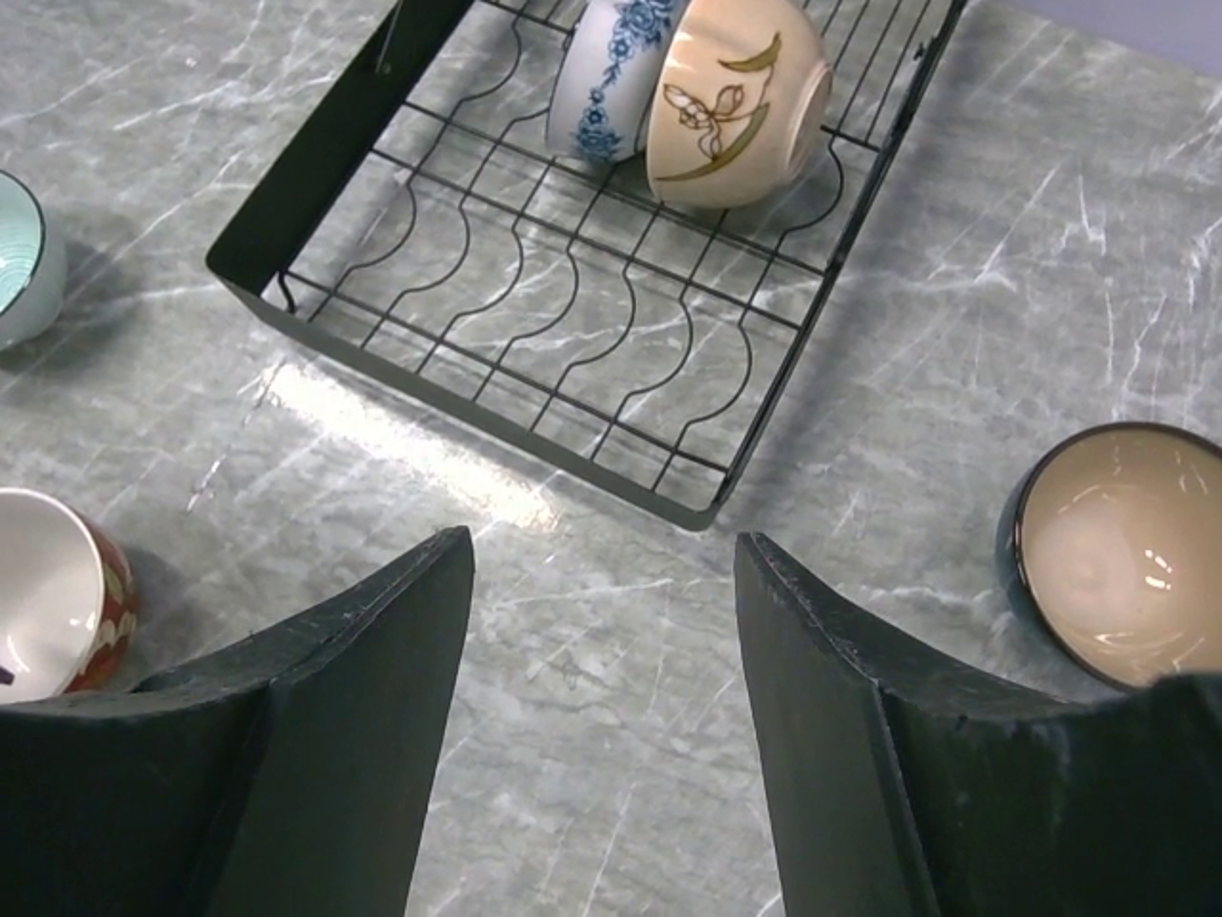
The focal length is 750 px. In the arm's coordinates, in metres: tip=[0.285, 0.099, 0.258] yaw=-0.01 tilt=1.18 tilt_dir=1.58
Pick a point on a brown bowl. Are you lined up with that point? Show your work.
Brown bowl: at (1110, 535)
Going straight down, the gripper lands at: (639, 634)
Offset right in the picture ≈ 0.245 m
Offset up in the picture ≈ 0.049 m
Picture right, in the arm's axes = (cos(yaw), sin(yaw)) = (cos(-0.01), sin(-0.01)) = (1.000, -0.010)
Picture up, in the arm's axes = (-sin(yaw), cos(yaw)) = (0.010, 1.000)
Move = offset right * picture right + offset up * picture up = 0.245 * (1.000, -0.010) + 0.049 * (0.010, 1.000) = (0.245, 0.047) m
New position = tip + move = (0.285, 0.099) + (0.245, 0.047) = (0.530, 0.146) m
Distance to move = sqrt(0.245^2 + 0.047^2) = 0.249 m
Lined up (within 0.02 m)? 0.249 >= 0.02, so no
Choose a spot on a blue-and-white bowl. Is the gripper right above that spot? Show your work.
Blue-and-white bowl: at (621, 39)
Going straight down, the gripper lands at: (639, 634)
Offset right in the picture ≈ -0.006 m
Offset up in the picture ≈ 0.266 m
Picture right, in the arm's axes = (cos(yaw), sin(yaw)) = (cos(-0.01), sin(-0.01)) = (1.000, -0.010)
Picture up, in the arm's axes = (-sin(yaw), cos(yaw)) = (0.010, 1.000)
Move = offset right * picture right + offset up * picture up = -0.006 * (1.000, -0.010) + 0.266 * (0.010, 1.000) = (-0.003, 0.266) m
New position = tip + move = (0.285, 0.099) + (-0.003, 0.266) = (0.282, 0.365) m
Distance to move = sqrt((-0.003)^2 + 0.266^2) = 0.266 m
Lined up (within 0.02 m)? 0.266 >= 0.02, so no
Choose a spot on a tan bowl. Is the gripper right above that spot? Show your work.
Tan bowl: at (745, 86)
Going straight down, the gripper lands at: (639, 634)
Offset right in the picture ≈ 0.053 m
Offset up in the picture ≈ 0.238 m
Picture right, in the arm's axes = (cos(yaw), sin(yaw)) = (cos(-0.01), sin(-0.01)) = (1.000, -0.010)
Picture up, in the arm's axes = (-sin(yaw), cos(yaw)) = (0.010, 1.000)
Move = offset right * picture right + offset up * picture up = 0.053 * (1.000, -0.010) + 0.238 * (0.010, 1.000) = (0.055, 0.237) m
New position = tip + move = (0.285, 0.099) + (0.055, 0.237) = (0.340, 0.336) m
Distance to move = sqrt(0.055^2 + 0.237^2) = 0.243 m
Lined up (within 0.02 m)? 0.243 >= 0.02, so no
